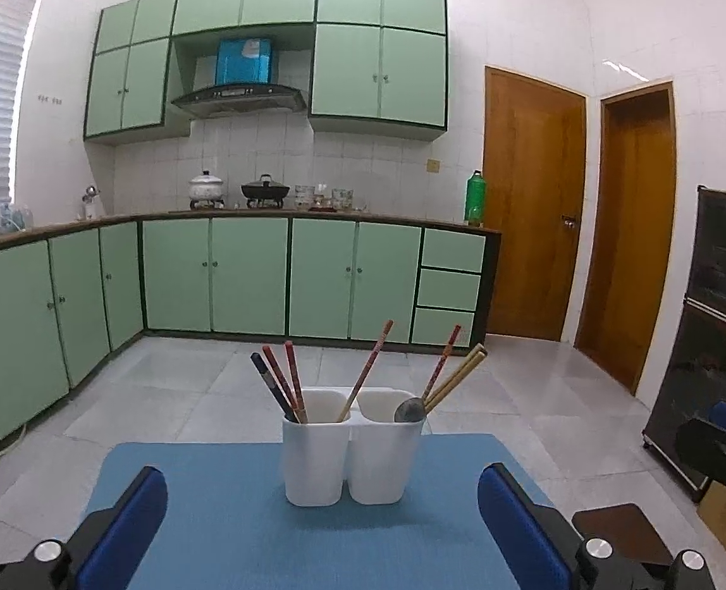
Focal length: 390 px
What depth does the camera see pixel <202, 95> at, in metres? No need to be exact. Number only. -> 1.97
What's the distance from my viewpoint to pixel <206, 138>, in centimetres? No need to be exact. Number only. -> 245
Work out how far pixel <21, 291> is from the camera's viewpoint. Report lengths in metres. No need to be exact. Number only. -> 1.05
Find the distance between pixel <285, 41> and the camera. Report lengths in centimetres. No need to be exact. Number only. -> 216
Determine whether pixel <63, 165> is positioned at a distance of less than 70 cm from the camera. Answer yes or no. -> No.
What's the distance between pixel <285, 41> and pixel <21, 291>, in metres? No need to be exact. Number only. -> 2.15
